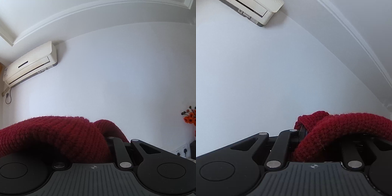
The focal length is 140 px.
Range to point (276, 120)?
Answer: 868 millimetres
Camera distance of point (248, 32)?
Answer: 842 millimetres
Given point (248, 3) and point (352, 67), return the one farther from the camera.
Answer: point (352, 67)
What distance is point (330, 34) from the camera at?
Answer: 1173 millimetres
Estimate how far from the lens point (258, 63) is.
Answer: 858 millimetres
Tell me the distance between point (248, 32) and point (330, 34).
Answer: 759 millimetres
